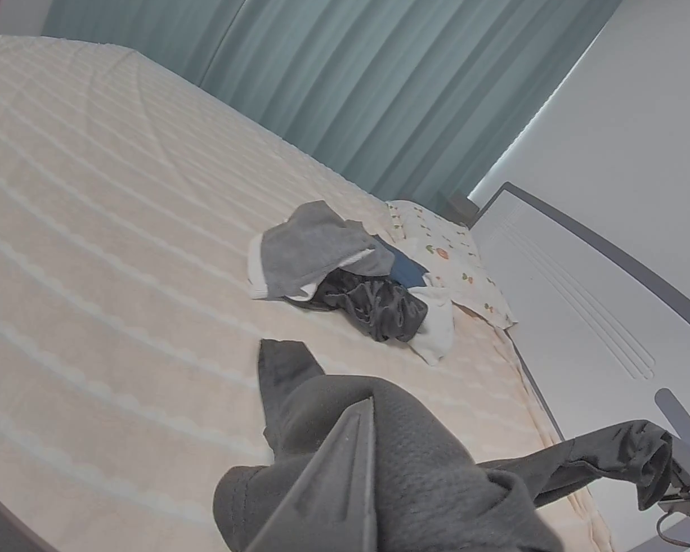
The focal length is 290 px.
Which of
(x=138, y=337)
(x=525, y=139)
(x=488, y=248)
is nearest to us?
(x=138, y=337)

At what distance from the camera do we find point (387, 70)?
1336mm

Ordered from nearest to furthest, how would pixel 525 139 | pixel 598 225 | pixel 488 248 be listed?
pixel 598 225 → pixel 488 248 → pixel 525 139

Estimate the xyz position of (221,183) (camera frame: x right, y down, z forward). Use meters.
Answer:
(-0.287, -0.208, 0.631)

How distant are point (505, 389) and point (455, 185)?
53.43 inches

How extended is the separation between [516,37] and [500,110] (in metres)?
0.44

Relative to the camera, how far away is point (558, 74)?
47.70 inches

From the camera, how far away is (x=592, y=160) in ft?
2.70

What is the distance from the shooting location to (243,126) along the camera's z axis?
1069 mm

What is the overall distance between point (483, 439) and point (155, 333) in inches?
20.87

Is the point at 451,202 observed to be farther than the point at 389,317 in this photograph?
Yes

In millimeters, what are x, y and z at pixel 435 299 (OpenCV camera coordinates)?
(185, 50, 581)

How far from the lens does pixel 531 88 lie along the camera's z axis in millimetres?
1287

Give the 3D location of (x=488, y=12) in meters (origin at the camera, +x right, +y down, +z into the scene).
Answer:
(0.744, -1.433, 1.095)

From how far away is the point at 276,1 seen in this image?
1173 mm

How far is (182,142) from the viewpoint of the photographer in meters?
0.67

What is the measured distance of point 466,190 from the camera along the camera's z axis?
1670 mm

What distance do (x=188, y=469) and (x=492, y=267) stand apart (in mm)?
1165

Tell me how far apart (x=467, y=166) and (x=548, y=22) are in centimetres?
103.1

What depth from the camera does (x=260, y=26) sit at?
1.25m

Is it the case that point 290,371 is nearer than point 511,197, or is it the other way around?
point 290,371

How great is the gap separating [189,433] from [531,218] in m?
1.22

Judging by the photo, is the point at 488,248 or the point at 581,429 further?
the point at 488,248
